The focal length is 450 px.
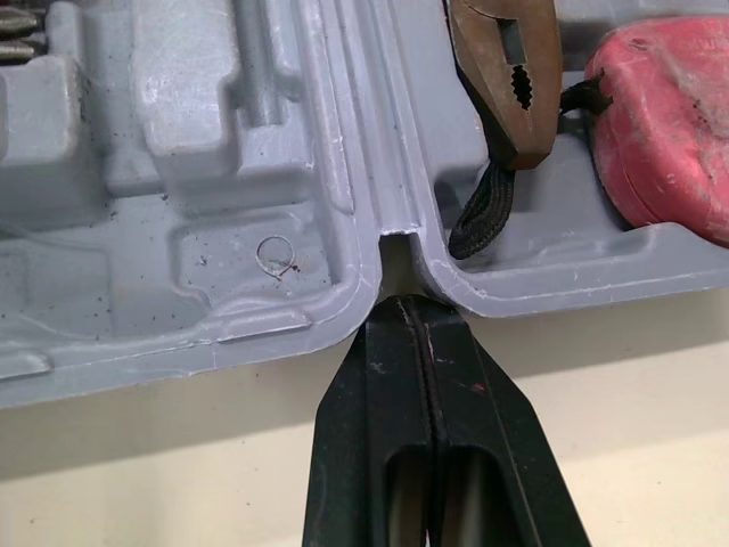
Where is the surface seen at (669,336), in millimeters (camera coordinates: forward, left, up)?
(103, -71, -15)

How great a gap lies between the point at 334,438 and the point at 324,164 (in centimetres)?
5.0

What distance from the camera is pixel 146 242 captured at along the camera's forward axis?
0.092 meters

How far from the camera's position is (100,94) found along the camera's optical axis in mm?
88

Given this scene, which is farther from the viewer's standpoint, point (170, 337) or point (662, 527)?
point (662, 527)

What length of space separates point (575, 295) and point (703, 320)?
1.73 inches

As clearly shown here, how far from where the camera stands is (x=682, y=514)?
0.097 meters

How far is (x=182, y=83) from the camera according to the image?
0.288 ft

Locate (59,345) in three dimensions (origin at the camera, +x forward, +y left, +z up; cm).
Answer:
(7.1, 4.9, -1.1)

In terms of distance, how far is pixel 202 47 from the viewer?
90 mm

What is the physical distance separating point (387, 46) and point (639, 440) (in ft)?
0.337

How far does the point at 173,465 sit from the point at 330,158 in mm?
66

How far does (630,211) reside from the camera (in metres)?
0.099

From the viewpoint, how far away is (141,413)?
0.282ft

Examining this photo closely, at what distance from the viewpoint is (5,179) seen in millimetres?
81

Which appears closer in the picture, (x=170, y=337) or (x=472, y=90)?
(x=170, y=337)

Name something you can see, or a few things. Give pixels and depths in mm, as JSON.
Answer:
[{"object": "red tape measure", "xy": [666, 127], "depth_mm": 95}]

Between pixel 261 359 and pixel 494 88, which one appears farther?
pixel 494 88
